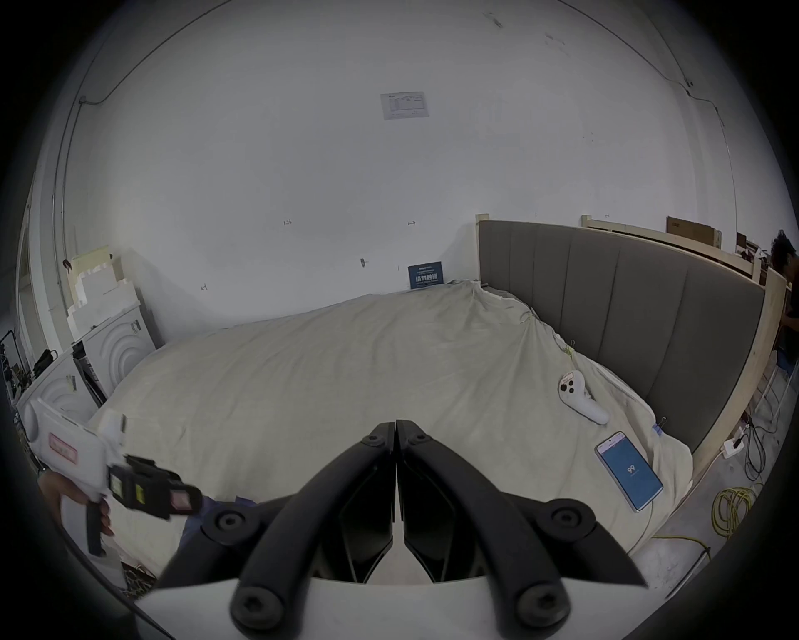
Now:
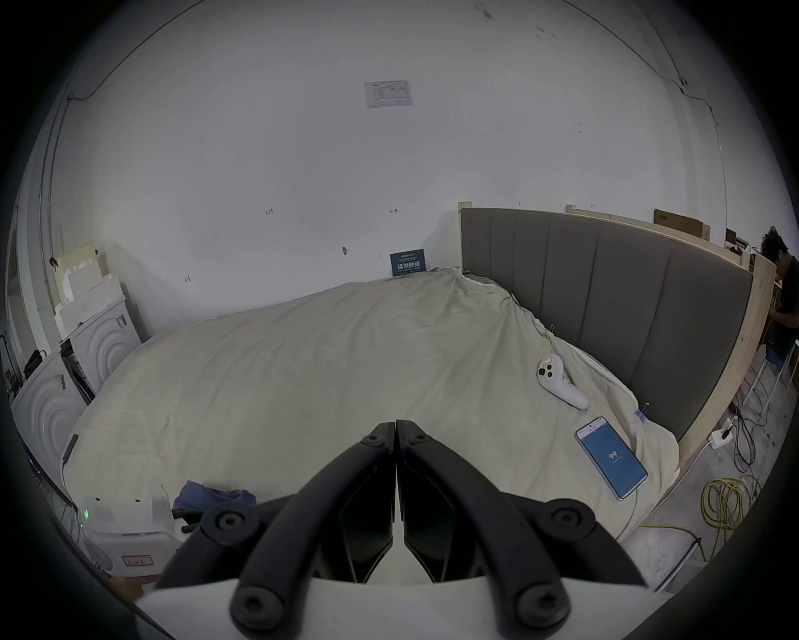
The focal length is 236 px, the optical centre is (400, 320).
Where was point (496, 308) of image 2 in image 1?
[516, 323]
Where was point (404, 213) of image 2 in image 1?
[422, 225]
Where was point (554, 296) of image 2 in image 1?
[574, 310]
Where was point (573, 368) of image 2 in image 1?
[594, 384]
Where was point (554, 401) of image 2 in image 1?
[575, 416]
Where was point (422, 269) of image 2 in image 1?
[440, 281]
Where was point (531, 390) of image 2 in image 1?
[553, 405]
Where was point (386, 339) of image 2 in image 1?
[408, 354]
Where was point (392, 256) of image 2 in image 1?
[410, 269]
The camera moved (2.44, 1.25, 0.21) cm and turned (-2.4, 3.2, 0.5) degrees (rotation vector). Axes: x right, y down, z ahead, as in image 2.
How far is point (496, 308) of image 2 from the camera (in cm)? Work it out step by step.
Same point in image 1: (516, 323)
Lens distortion: too large to triangulate
Depth ≈ 67.2 cm
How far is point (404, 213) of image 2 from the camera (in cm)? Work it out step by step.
Same point in image 1: (422, 225)
Lens distortion: small
With the camera's turn undone = (422, 225) rotated by (2.4, -3.2, -0.5) degrees = (408, 214)
Disparity in x = 408 - 404 = 4 px, too small to triangulate
Depth ≈ 110.0 cm
